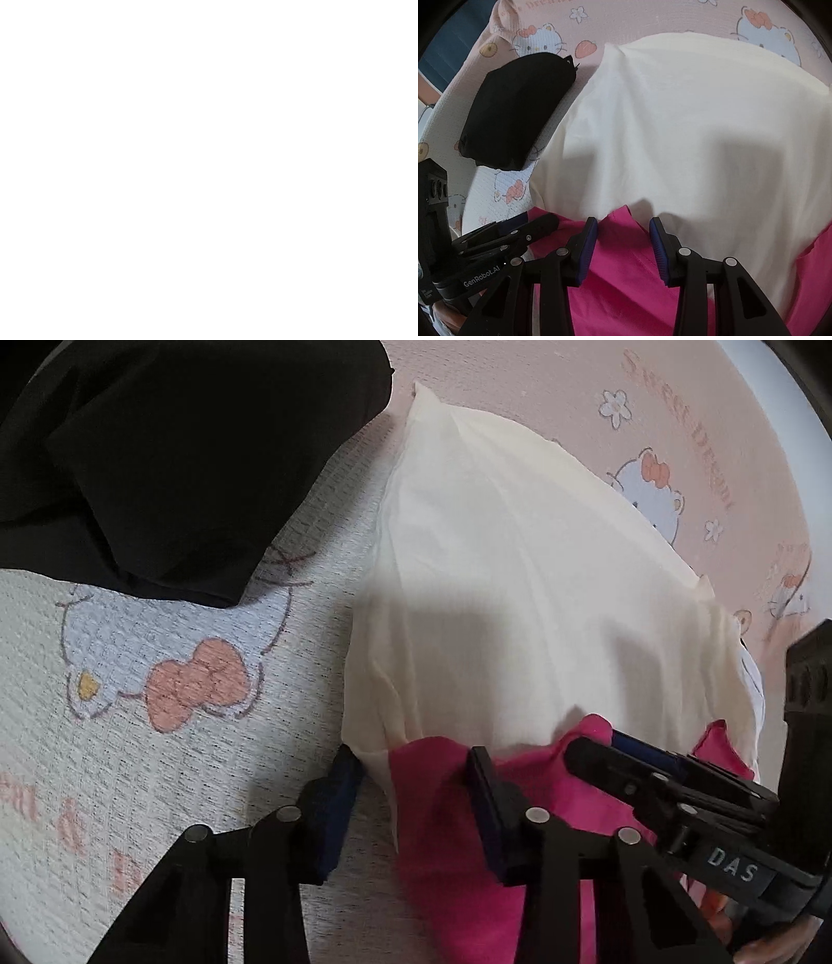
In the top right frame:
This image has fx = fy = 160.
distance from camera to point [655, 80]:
200mm
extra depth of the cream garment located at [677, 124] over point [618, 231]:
30mm
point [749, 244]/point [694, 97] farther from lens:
Point [694, 97]
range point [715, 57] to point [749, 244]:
289mm
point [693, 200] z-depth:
134mm
